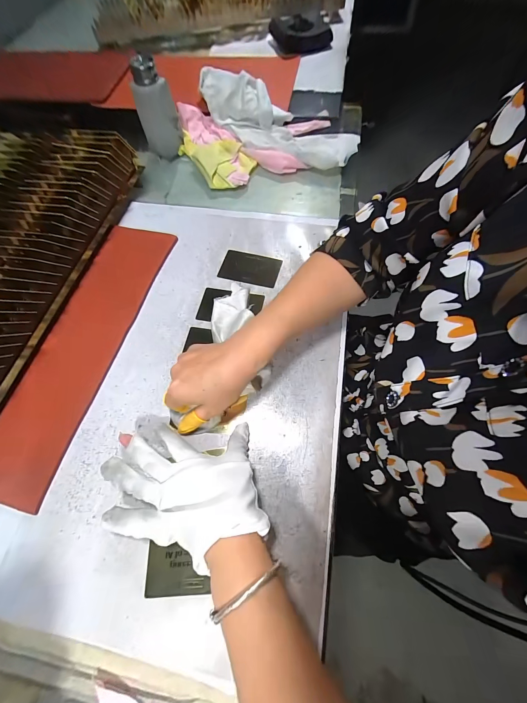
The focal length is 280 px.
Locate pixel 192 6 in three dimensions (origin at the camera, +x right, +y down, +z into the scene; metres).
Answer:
(-0.164, -0.800, 0.646)

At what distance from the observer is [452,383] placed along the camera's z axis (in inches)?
6.98

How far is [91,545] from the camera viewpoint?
272 mm

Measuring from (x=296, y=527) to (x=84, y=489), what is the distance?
0.222m

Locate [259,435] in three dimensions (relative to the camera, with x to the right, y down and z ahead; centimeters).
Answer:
(-0.4, 9.2, 30.5)

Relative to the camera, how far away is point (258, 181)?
0.486 metres

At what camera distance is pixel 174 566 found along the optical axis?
0.850ft

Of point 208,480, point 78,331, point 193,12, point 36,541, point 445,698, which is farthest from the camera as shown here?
point 445,698

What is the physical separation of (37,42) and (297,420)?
148.2 centimetres

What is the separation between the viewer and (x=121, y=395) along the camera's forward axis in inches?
13.12

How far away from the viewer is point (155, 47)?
69.0cm

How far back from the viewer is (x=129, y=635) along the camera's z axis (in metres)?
0.241

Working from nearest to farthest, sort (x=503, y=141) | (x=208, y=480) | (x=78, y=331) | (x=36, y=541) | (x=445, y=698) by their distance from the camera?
(x=503, y=141) → (x=208, y=480) → (x=36, y=541) → (x=78, y=331) → (x=445, y=698)

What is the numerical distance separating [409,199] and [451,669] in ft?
3.892

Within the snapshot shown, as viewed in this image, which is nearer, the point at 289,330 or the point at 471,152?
the point at 471,152

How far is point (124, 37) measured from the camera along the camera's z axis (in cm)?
73.2

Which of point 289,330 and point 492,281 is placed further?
point 289,330

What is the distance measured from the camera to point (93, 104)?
22.59 inches

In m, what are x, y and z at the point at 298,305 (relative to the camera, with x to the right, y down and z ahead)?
(0.036, -0.047, 0.281)

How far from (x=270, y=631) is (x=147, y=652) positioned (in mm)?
141

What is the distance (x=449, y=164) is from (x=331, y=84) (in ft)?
1.696

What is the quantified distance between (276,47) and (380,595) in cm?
144.0

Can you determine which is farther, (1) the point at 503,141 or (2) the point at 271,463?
(2) the point at 271,463
